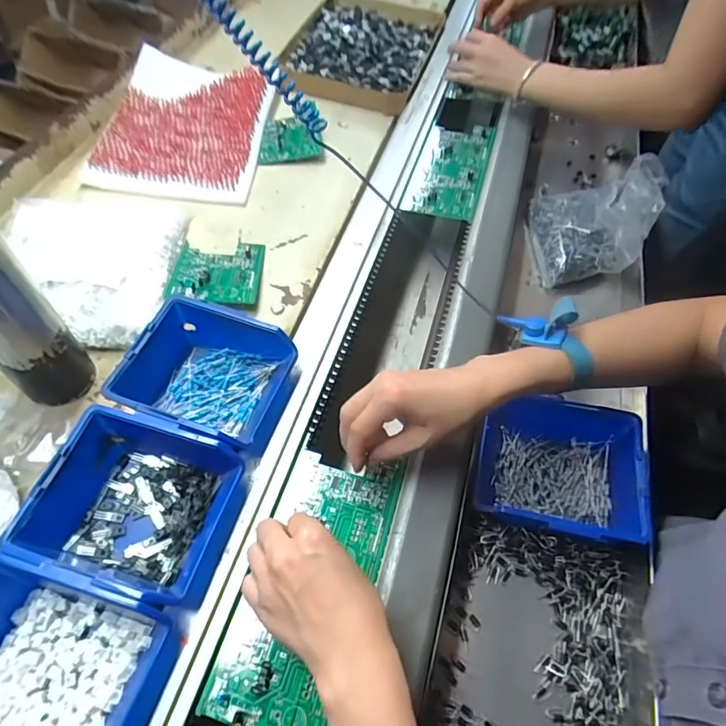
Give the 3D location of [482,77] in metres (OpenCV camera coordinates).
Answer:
(0.178, -0.422, 0.701)

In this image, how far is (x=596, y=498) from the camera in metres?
0.422

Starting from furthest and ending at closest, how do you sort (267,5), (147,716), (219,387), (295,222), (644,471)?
1. (267,5)
2. (295,222)
3. (219,387)
4. (644,471)
5. (147,716)

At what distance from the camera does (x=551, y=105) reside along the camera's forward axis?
695mm

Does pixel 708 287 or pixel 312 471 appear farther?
pixel 708 287

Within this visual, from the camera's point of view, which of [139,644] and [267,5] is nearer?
[139,644]

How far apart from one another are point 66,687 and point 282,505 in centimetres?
18.9

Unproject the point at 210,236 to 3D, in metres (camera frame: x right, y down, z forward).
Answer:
(-0.189, -0.155, 0.577)

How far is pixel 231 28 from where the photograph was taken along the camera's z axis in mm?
218

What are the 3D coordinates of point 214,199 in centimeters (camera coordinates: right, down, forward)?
(-19.5, -21.3, 61.1)

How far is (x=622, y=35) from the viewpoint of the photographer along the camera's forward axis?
36.46 inches

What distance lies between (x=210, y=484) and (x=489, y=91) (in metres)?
0.697

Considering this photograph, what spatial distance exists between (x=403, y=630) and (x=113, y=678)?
0.206 metres

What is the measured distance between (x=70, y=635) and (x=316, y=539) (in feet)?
0.670

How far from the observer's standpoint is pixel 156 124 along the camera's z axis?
68.0 centimetres

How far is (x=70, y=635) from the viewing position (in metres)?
0.331

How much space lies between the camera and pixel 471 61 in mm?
702

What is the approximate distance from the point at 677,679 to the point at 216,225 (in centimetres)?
60.2

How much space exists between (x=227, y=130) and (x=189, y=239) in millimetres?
211

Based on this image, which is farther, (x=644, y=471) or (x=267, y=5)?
(x=267, y=5)

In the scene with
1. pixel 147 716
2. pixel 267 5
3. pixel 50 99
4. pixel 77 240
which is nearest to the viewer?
pixel 147 716

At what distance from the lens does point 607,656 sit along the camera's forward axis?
36.3 centimetres

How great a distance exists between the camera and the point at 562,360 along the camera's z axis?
366mm
